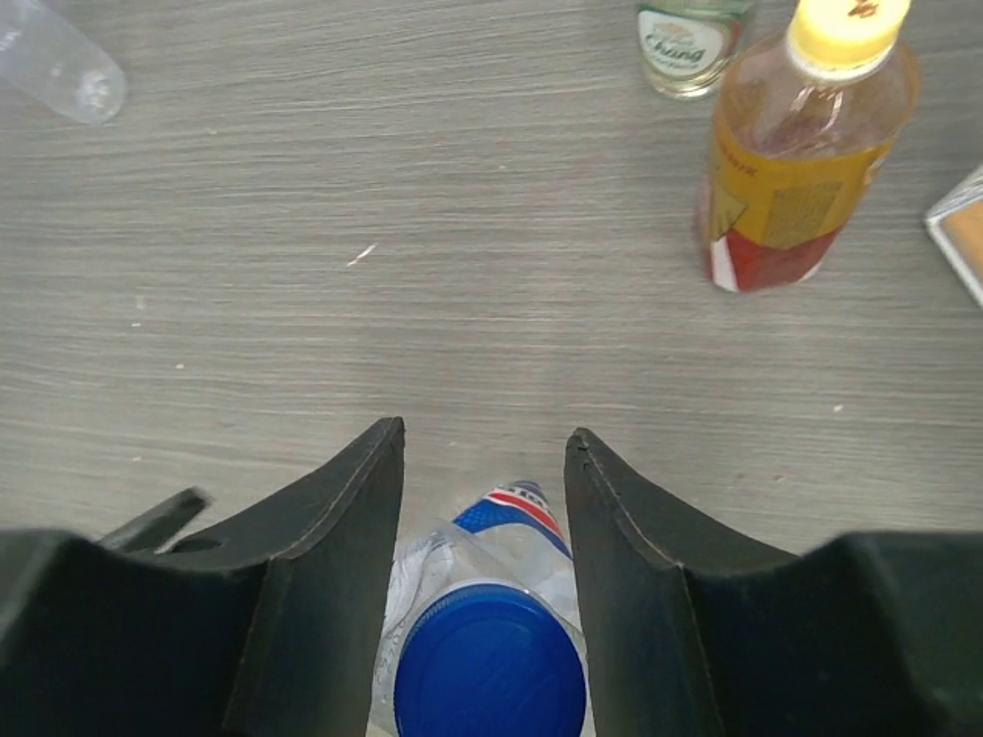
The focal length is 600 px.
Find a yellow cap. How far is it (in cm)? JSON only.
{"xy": [840, 34], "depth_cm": 17.5}
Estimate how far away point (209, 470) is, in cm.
41.4
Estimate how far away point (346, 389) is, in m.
0.399
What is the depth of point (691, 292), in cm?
35.4
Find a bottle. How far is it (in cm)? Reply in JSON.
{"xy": [817, 100], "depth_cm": 20.1}
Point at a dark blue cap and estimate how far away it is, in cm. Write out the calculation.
Position in the image: (489, 664)
Endpoints: (401, 660), (579, 660)
Span in the image = 579 - 401 = 178 px
True span ~ 3.0 cm
Distance = focal length * true span / span in the image = 600 * 3.0 / 178 = 10.1 cm
